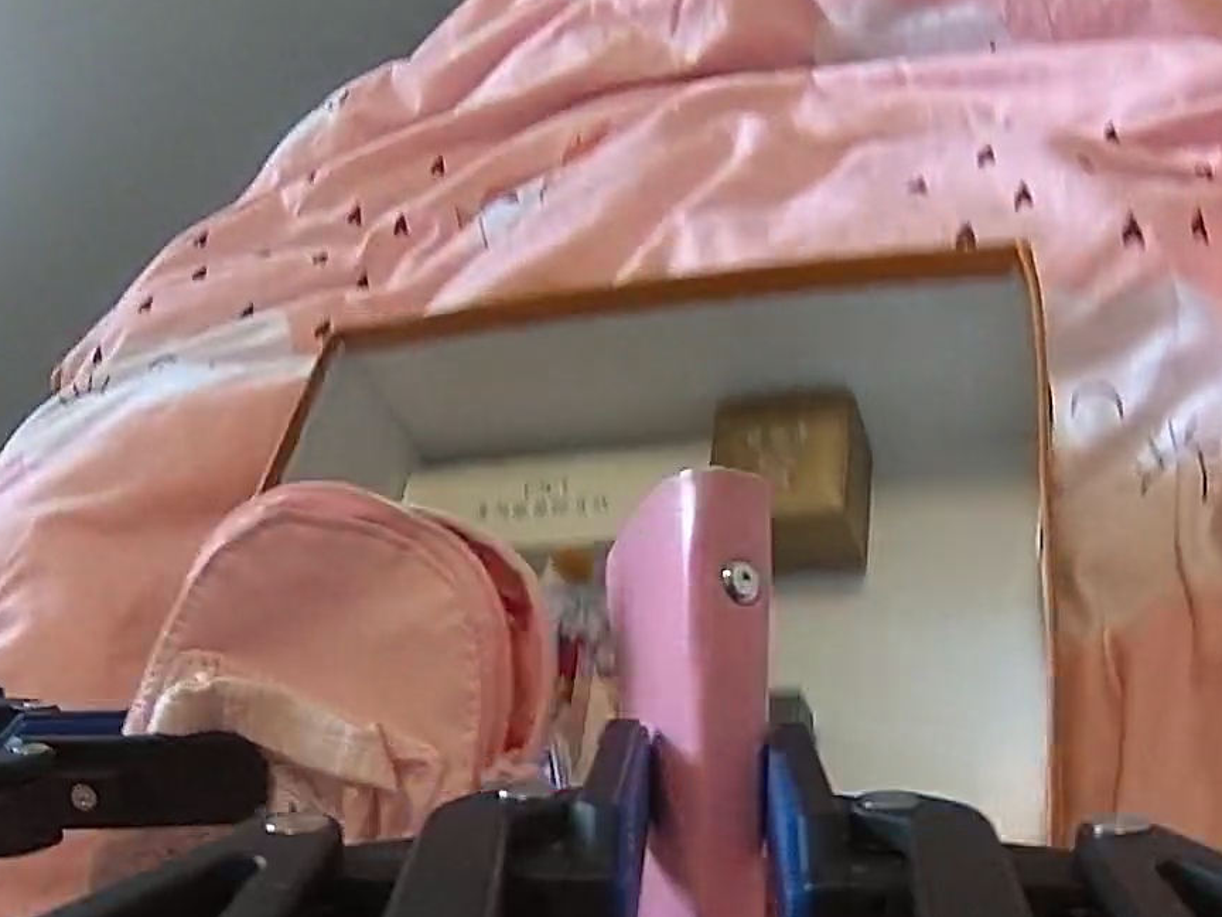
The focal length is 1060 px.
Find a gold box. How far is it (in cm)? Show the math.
Pixel: (804, 442)
Edge pixels: (790, 392), (794, 570)
Apparent size = √((794 - 790)² + (570 - 392)²) = 178 px
Physical size ≈ 7.3 cm
Distance from the camera = focal length · physical size / apparent size = 1060 · 7.3 / 178 = 43.5 cm
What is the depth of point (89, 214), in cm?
135.0
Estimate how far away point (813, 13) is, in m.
0.666
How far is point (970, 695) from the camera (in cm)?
38.5
